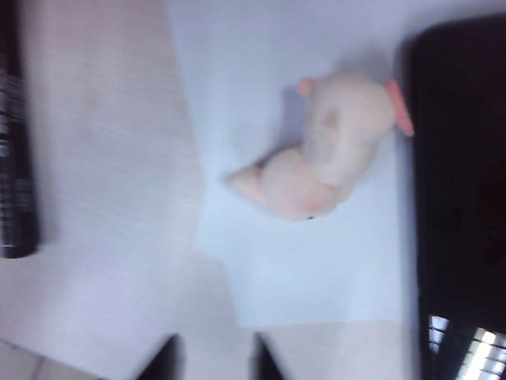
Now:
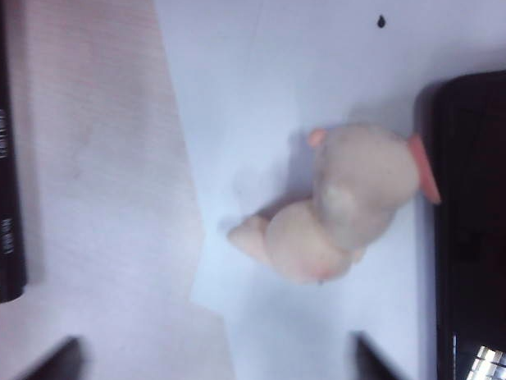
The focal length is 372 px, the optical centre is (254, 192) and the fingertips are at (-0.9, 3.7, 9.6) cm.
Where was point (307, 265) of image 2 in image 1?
[298, 200]
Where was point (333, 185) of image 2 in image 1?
[320, 125]
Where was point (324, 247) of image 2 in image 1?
[313, 184]
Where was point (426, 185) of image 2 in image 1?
[402, 120]
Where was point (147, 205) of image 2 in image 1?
[154, 162]
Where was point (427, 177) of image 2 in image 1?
[403, 113]
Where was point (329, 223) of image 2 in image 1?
[317, 161]
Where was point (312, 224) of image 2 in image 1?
[303, 164]
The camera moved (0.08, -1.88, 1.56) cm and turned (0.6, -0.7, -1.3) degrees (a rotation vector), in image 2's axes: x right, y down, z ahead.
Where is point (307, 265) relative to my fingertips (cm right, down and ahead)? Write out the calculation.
Same point in image 1: (298, 200)
Lens distortion: small
With the camera's turn undone = (298, 200) rotated by (-0.6, 0.7, 1.3) degrees = (302, 205)
Shift in y = 205 − 265 = -60 px
Pixels from centre = 205 − 192 = 13 px
Depth = (focal length × move down − pixels from centre × move ahead) ÷ shift = (372 × (-1.88) − 13 × 1.56) ÷ (-60) = (-699.36 − 20.28) ÷ (-60) = -719.64 ÷ (-60) = 12.0 cm
Right of the camera = (x − centre x) × depth ÷ focal length = (307 − 254) × 12.0 ÷ 372 = 1.7 cm
Down from the camera = (y − centre y) × depth ÷ focal length = (265 − 192) × 12.0 ÷ 372 = 2.4 cm
Offset = (right, down, depth) − fingertips = (1.7, 2.4, 12.0) − (-0.9, 3.7, 9.6) = (2.6, -1.3, 2.4) cm
Would the fingertips close on that exact spot? no
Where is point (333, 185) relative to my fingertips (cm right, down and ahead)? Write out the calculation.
Same point in image 1: (320, 125)
Lens distortion: small
With the camera's turn undone = (320, 125) rotated by (-0.6, 0.7, 1.3) degrees = (326, 130)
Shift in y = 130 − 185 = -55 px
Pixels from centre = 130 − 192 = -62 px
Depth = (focal length × move down − pixels from centre × move ahead) ÷ shift = (372 × (-1.88) − (-62) × 1.56) ÷ (-55) = (-699.36 − (-96.72)) ÷ (-55) = -602.64 ÷ (-55) = 11.0 cm
Right of the camera = (x − centre x) × depth ÷ focal length = (333 − 254) × 11.0 ÷ 372 = 2.3 cm
Down from the camera = (y − centre y) × depth ÷ focal length = (185 − 192) × 11.0 ÷ 372 = -0.2 cm
Offset = (right, down, depth) − fingertips = (2.3, -0.2, 11.0) − (-0.9, 3.7, 9.6) = (3.2, -3.9, 1.4) cm
Would the fingertips close on that exact spot? no
